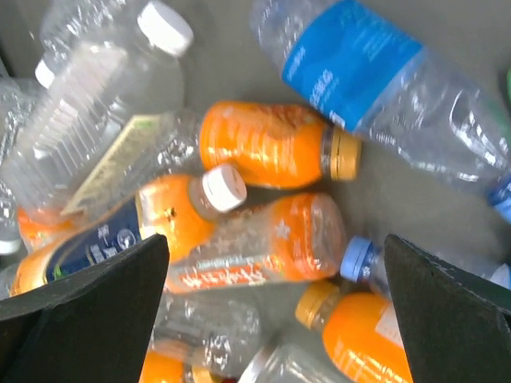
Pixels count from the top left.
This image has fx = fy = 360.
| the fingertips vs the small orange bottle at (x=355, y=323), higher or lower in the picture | higher |
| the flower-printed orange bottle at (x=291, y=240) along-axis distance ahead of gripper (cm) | 6 |
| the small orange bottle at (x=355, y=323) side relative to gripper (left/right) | right |
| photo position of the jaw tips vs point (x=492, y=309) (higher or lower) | higher |
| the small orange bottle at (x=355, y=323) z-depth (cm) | 26 |
